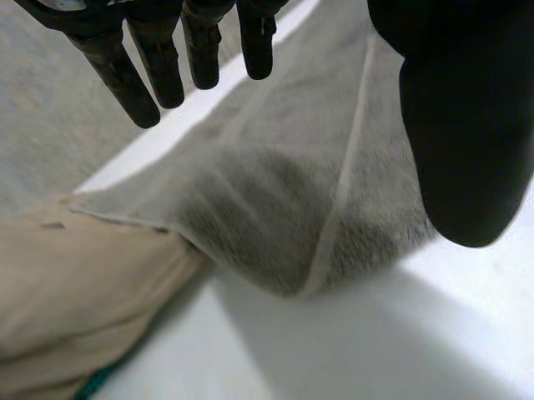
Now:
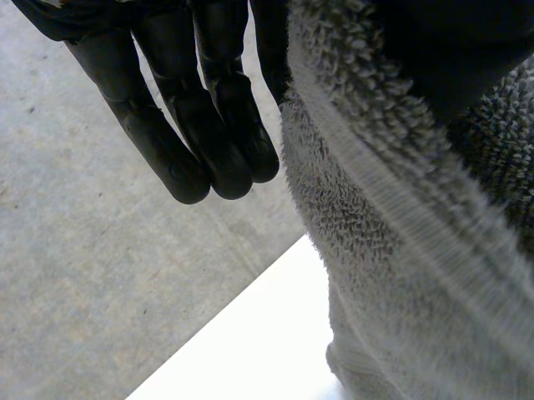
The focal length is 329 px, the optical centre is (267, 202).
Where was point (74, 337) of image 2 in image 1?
[23, 103]
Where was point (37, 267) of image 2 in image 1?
out of view
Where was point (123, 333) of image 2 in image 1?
[80, 105]
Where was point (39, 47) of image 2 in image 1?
out of view
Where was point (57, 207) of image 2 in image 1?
out of view
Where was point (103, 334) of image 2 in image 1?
[57, 103]
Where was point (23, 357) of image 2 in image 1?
out of view
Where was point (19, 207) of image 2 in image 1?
out of view
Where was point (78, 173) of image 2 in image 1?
out of view
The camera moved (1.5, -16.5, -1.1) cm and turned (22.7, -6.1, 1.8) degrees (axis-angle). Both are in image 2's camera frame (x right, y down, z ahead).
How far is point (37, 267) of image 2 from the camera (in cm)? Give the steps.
In image 1: out of view, so can't triangulate
Depth by eye ≈ 53.6 cm
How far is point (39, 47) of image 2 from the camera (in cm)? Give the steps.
In image 1: out of view, so can't triangulate
Depth by eye ≈ 53.0 cm
